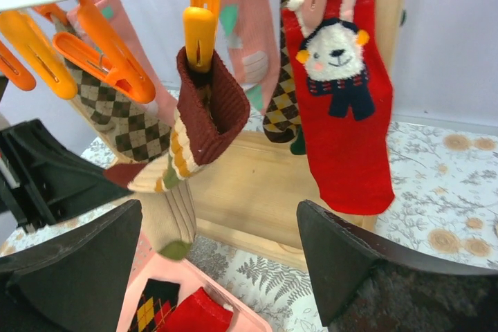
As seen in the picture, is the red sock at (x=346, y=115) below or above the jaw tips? In the picture, the red sock at (x=346, y=115) is above the jaw tips.
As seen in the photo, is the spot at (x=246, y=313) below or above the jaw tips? The spot at (x=246, y=313) appears below the jaw tips in the photo.
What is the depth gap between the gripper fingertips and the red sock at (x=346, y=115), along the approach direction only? The fingertips would draw level with the red sock at (x=346, y=115) after a forward move of 11.4 cm.
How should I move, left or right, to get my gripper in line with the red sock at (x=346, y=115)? To line up with the red sock at (x=346, y=115), the gripper must shift right.
